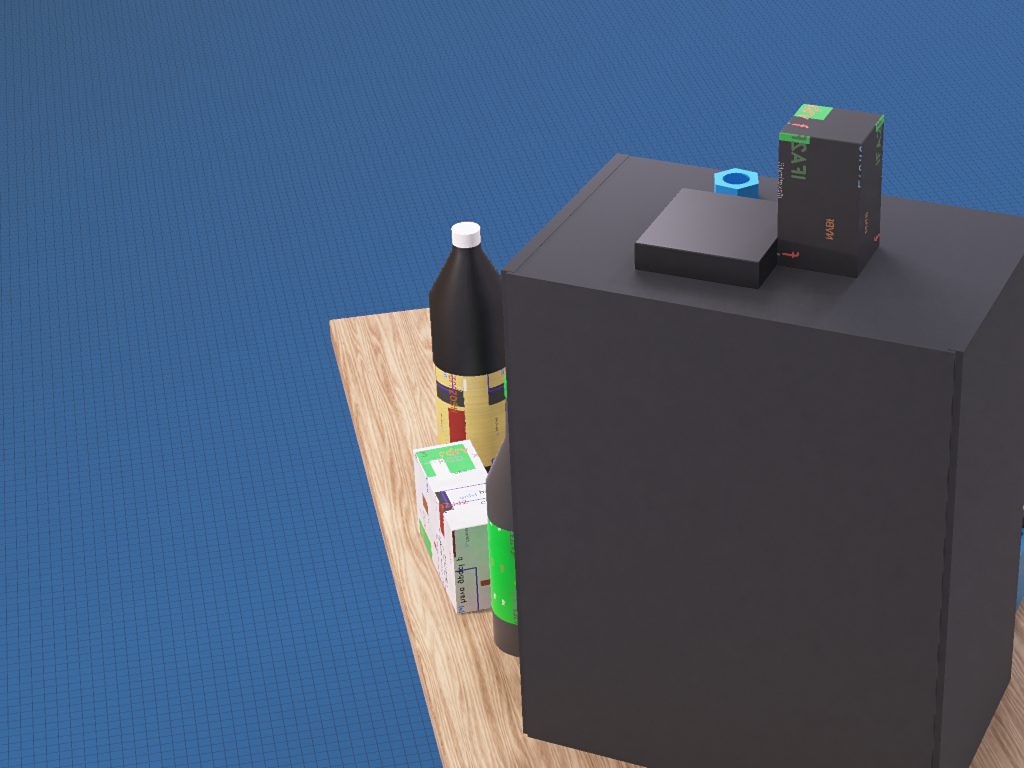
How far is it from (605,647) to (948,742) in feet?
1.049

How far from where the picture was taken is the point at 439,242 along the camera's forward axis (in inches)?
204.72

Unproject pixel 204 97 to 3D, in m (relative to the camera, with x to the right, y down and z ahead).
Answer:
(-0.744, -0.693, 5.935)

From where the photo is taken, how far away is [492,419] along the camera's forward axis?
105.32 inches

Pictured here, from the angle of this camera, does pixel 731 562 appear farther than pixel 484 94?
No

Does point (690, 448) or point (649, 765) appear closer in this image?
point (690, 448)

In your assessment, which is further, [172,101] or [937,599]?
[172,101]

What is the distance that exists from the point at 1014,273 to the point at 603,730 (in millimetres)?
585

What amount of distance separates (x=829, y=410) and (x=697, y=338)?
125 millimetres

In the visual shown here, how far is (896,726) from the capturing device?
7.052 feet

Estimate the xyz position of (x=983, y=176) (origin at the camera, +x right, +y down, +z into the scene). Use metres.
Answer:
(1.033, -0.454, 5.374)

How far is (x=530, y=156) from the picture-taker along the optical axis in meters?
5.562

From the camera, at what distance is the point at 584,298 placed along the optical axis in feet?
6.814

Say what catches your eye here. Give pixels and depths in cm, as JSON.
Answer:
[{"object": "bottle", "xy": [469, 347], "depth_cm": 262.6}, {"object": "nut", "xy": [737, 183], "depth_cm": 221.4}]

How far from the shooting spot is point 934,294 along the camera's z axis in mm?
2035

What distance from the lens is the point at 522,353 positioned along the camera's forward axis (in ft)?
6.996

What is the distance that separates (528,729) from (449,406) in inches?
18.03

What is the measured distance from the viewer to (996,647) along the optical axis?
2.298 metres
